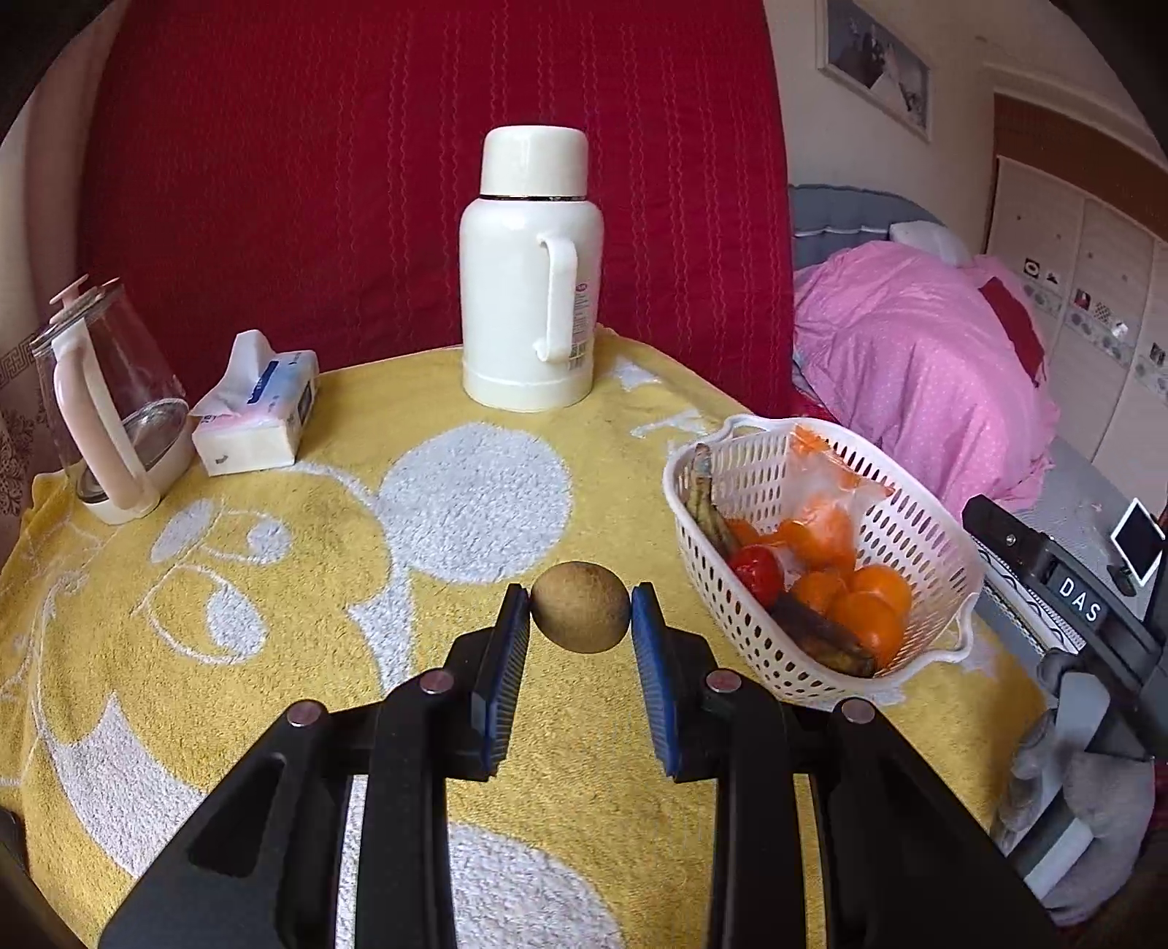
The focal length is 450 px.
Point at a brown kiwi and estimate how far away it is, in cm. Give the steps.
Location: (581, 606)
Edges: (580, 561), (580, 653)
Size in the image = 653 - 561 = 92 px
Real size ≈ 2.6 cm
Distance = focal length * real size / size in the image = 450 * 2.6 / 92 = 12.7 cm
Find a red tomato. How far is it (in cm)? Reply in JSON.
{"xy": [756, 570], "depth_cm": 17.3}
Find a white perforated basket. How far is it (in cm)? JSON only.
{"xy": [928, 541], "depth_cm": 21.2}
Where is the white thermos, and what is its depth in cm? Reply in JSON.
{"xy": [530, 263], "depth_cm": 30.7}
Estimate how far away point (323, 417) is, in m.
0.359
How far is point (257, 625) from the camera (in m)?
0.198
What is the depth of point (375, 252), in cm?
69.0
